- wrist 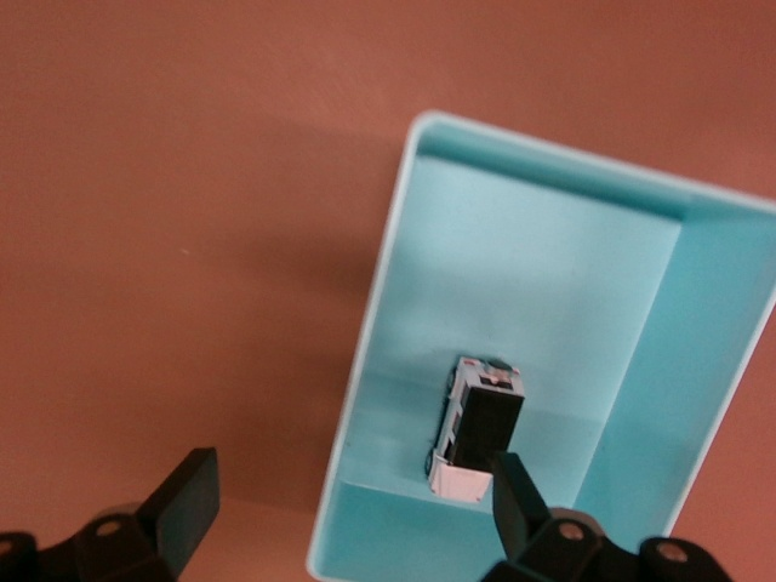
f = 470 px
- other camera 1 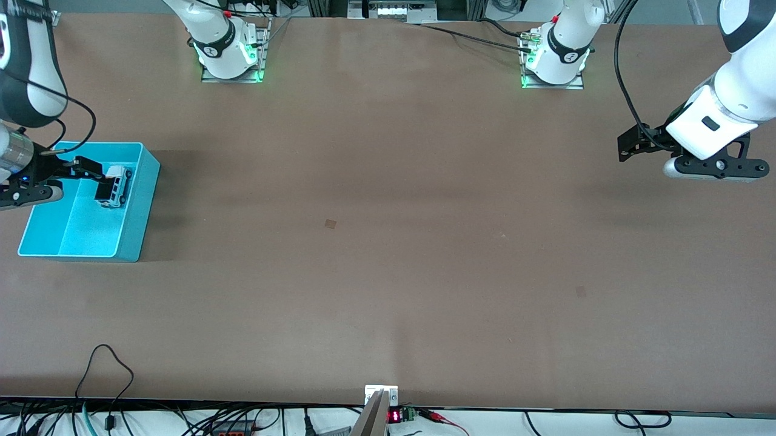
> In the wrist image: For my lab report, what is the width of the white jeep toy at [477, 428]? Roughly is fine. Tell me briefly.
0.05 m, roughly.
